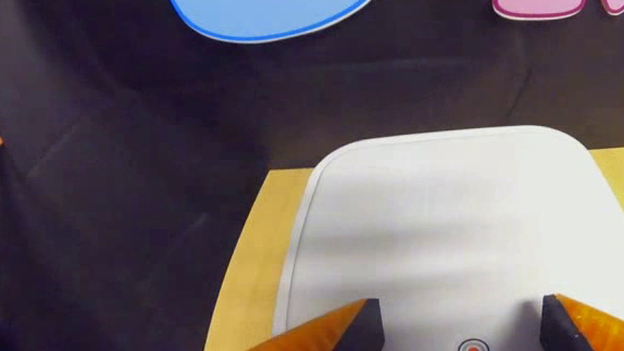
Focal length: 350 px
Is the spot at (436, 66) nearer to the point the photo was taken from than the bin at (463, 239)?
no
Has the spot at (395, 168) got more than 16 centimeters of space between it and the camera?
yes
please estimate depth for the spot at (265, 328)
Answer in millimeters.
486
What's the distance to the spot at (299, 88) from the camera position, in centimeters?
49.2
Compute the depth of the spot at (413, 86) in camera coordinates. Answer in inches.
17.6
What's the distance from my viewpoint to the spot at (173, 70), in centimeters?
49.0
